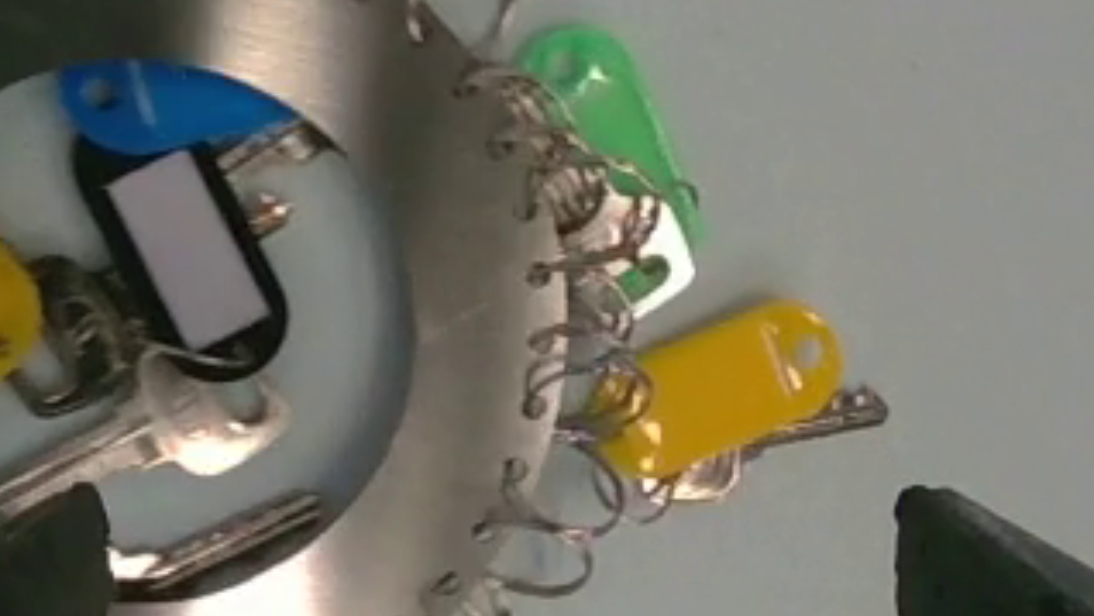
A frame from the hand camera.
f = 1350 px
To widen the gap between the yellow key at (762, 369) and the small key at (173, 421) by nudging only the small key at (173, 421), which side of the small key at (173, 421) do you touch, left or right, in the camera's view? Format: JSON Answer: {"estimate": "right"}
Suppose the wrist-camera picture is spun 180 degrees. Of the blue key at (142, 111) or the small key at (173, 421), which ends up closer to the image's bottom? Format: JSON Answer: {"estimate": "the blue key"}
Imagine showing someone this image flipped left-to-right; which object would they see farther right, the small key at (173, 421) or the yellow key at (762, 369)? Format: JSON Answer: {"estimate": "the small key"}
